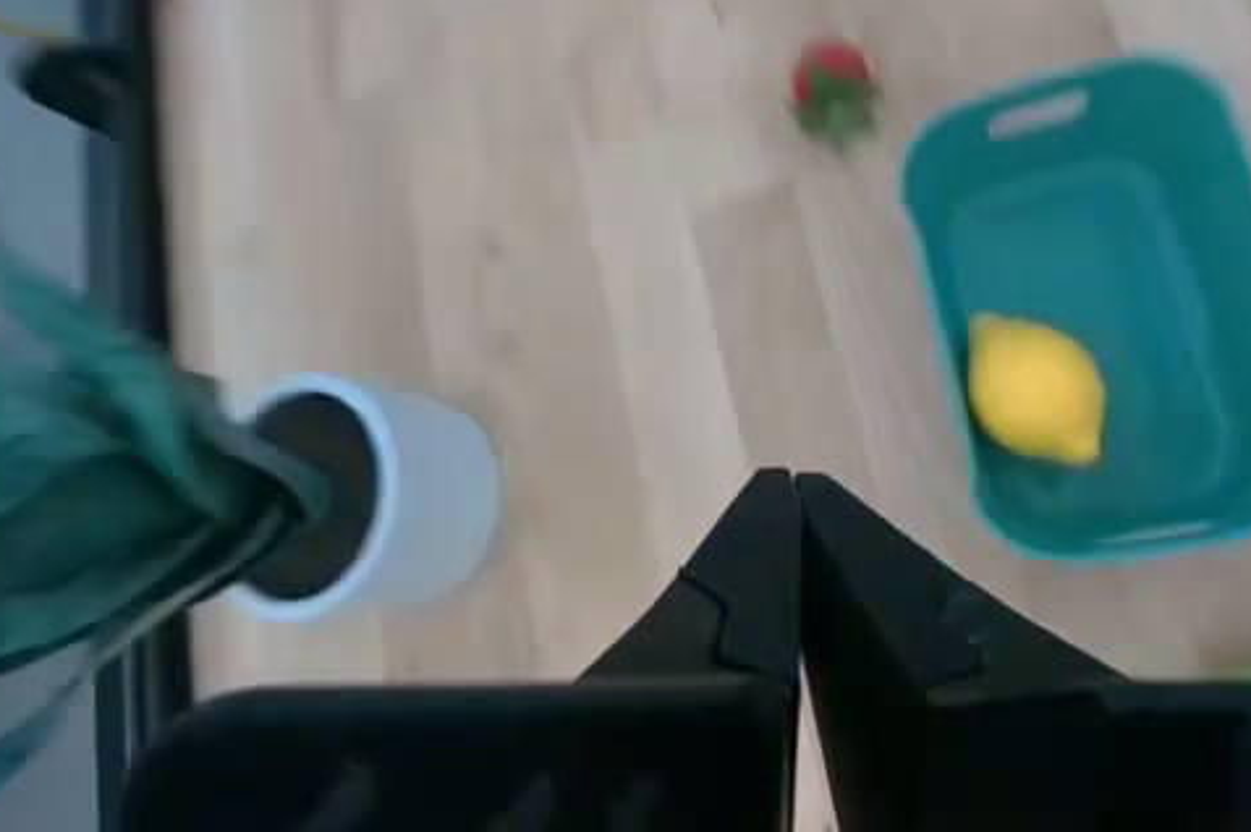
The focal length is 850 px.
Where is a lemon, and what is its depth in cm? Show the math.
Location: (1035, 375)
Opposite edges: (970, 383), (1103, 398)
Size in pixels = √((1103 - 970)² + (398 - 383)²) = 134 px
True size ≈ 4.2 cm
Distance = focal length · true size / size in pixels = 850 · 4.2 / 134 = 26.6 cm
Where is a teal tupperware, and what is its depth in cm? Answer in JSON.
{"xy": [1079, 187], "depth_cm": 32.5}
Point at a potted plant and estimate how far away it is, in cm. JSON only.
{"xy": [85, 503], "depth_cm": 22.7}
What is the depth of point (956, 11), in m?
0.357
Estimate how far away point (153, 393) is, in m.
0.230
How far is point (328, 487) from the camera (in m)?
0.325
